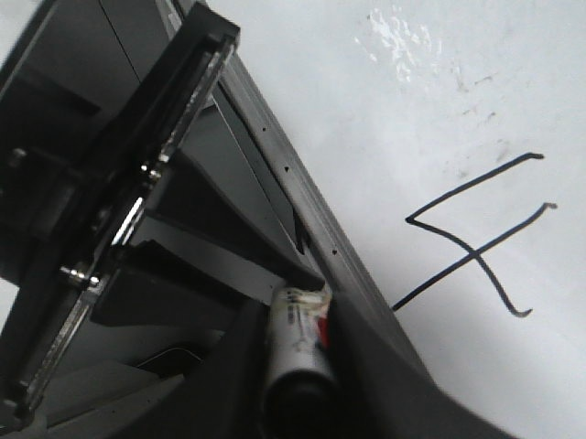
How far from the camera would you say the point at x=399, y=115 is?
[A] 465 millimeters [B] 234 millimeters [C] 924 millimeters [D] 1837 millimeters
B
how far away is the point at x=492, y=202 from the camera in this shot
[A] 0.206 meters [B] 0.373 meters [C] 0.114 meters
A
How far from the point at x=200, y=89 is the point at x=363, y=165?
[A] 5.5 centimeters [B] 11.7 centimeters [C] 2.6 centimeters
B
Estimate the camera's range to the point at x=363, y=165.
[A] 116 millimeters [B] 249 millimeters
B
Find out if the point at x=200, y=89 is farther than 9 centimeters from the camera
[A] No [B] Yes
B
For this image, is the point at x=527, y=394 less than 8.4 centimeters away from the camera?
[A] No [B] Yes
A
